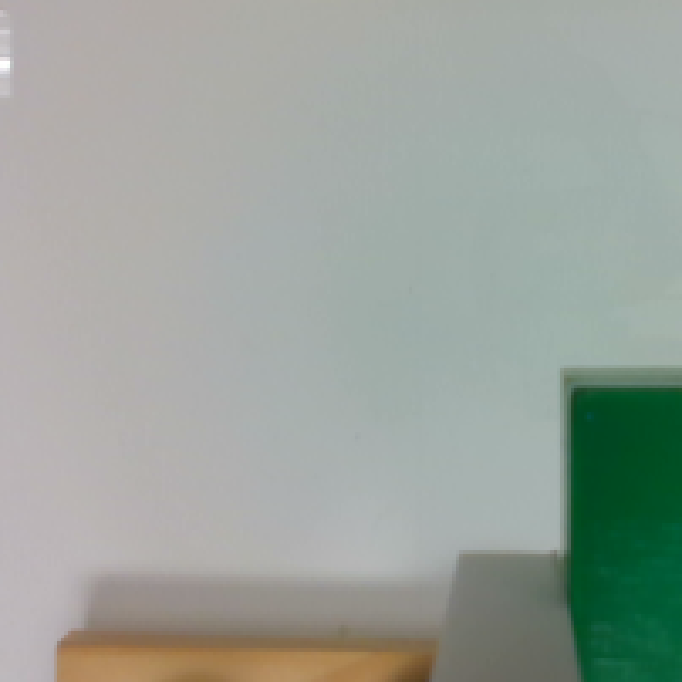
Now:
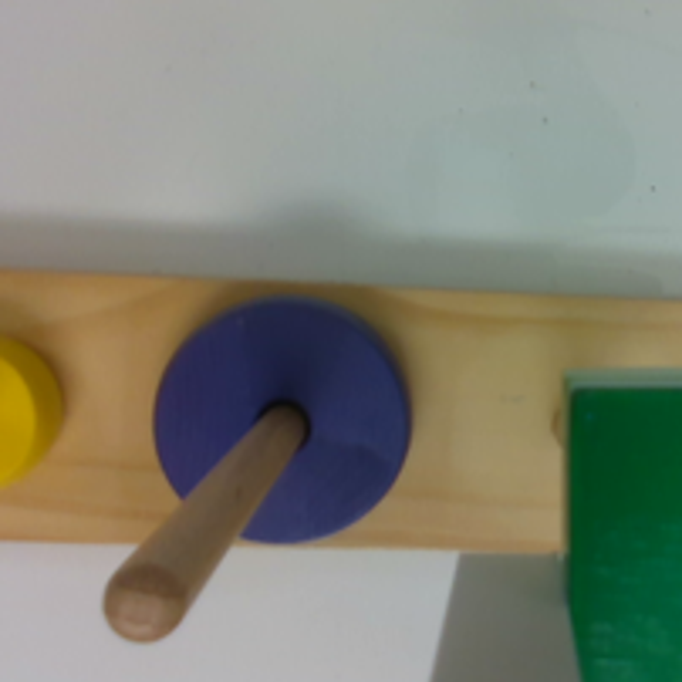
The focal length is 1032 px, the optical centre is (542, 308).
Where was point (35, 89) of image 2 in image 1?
[233, 459]
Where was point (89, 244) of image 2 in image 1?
[280, 603]
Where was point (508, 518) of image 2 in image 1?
out of view
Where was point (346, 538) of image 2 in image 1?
out of view
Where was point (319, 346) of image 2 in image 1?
out of view
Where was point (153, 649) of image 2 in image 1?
out of view
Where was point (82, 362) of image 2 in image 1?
out of view
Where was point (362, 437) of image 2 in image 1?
out of view
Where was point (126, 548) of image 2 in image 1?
out of view
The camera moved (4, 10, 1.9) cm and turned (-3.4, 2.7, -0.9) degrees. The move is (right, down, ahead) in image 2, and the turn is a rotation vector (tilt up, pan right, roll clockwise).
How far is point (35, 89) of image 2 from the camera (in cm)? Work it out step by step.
In image 1: (233, 459)
Lens distortion: small
Without the rotation = (233, 459) rotated by (3.4, -2.7, 0.9) degrees = (180, 393)
Parallax in y = 393 − 89 = 304 px
Pixels from centre = 393 − 308 = 85 px
Depth = (focal length × move down − pixels from centre × move ahead) ÷ parallax = (1032 × 10 − 85 × 1.9) ÷ 304 = (10320 − 161.5) ÷ 304 = 10158.5 ÷ 304 = 33.4 cm
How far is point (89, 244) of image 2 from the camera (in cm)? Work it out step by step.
In image 1: (280, 603)
Lens distortion: small
Without the rotation = (280, 603) rotated by (3.4, -2.7, 0.9) degrees = (228, 537)
Parallax in y = 537 − 244 = 293 px
Pixels from centre = 537 − 308 = 229 px
Depth = (focal length × move down − pixels from centre × move ahead) ÷ parallax = (1032 × 10 − 229 × 1.9) ÷ 293 = (10320 − 435.1) ÷ 293 = 9884.9 ÷ 293 = 33.7 cm
